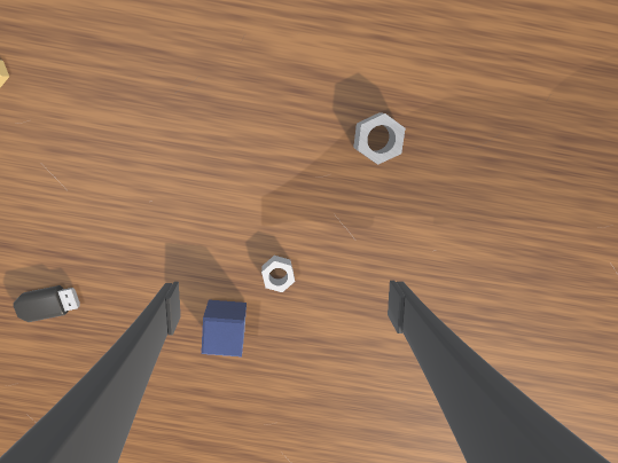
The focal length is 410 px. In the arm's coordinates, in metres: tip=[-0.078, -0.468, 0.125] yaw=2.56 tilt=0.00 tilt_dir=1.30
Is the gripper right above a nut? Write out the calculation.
Nut: pixel (278, 282)
Where the gripper would land: (279, 228)
Error right in the image ≈ -0.001 m
Error up in the image ≈ -0.034 m
Image right, in the arm's axes = (cos(yaw), sin(yaw)) = (cos(2.56), sin(2.56)) = (-0.836, 0.549)
Image up, in the arm's axes = (-sin(yaw), cos(yaw)) = (-0.549, -0.836)
Move = error right × image right + error up × image up = -0.001 × (-0.836, 0.549) + (-0.034) × (-0.549, -0.836) = (0.020, 0.028) m
Goal = tip + move = (-0.078, -0.468) + (0.020, 0.028) = (-0.058, -0.440) m
Length of the move = √(0.020² + 0.028²) = 0.034 m
Lined up (within 0.02 m)? 0.034 ≥ 0.02, so no
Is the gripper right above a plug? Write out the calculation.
Plug: pixel (46, 303)
Where the gripper would land: (279, 228)
Error right in the image ≈ -0.151 m
Error up in the image ≈ -0.045 m
Image right, in the arm's axes = (cos(yaw), sin(yaw)) = (cos(2.56), sin(2.56)) = (-0.836, 0.549)
Image up, in the arm's axes = (-sin(yaw), cos(yaw)) = (-0.549, -0.836)
Move = error right × image right + error up × image up = -0.151 × (-0.836, 0.549) + (-0.045) × (-0.549, -0.836) = (0.151, -0.045) m
Goal = tip + move = (-0.078, -0.468) + (0.151, -0.045) = (0.073, -0.513) m
Length of the move = √(0.151² + (-0.045)²) = 0.158 m
Lined up (within 0.02 m)? 0.158 ≥ 0.02, so no
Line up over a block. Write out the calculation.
Block: pixel (224, 328)
Where the gripper would land: (279, 228)
Error right in the image ≈ -0.035 m
Error up in the image ≈ -0.056 m
Image right, in the arm's axes = (cos(yaw), sin(yaw)) = (cos(2.56), sin(2.56)) = (-0.836, 0.549)
Image up, in the arm's axes = (-sin(yaw), cos(yaw)) = (-0.549, -0.836)
Move = error right × image right + error up × image up = -0.035 × (-0.836, 0.549) + (-0.056) × (-0.549, -0.836) = (0.060, 0.028) m
Goal = tip + move = (-0.078, -0.468) + (0.060, 0.028) = (-0.018, -0.440) m
Length of the move = √(0.060² + 0.028²) = 0.066 m
Lined up before the move (within 0.02 m)? 0.066 ≥ 0.02, so no
